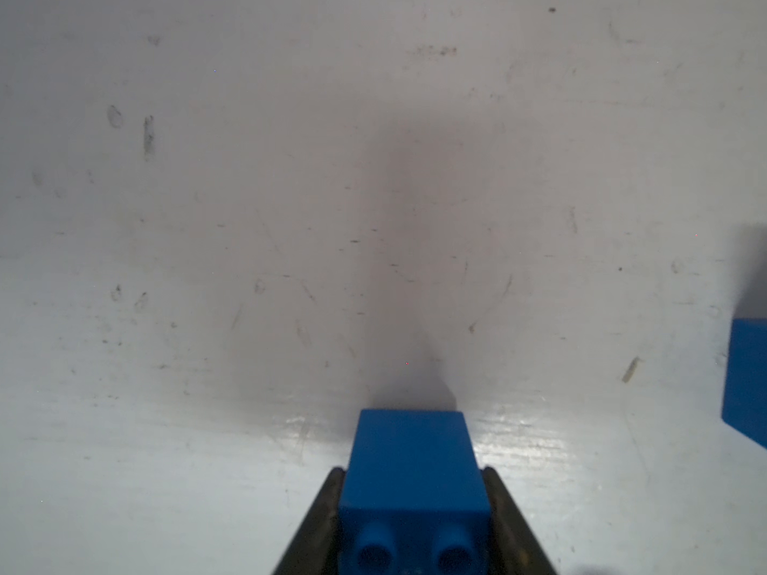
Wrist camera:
- What depth would a depth sensor at the camera report for the blue square lego brick at (414, 511)? No need to be exact.
- About 7 cm.
